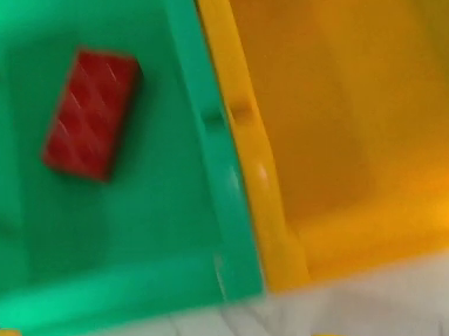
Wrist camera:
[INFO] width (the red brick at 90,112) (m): 0.033
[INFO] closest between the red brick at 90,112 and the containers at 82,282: containers
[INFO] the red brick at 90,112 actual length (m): 0.064
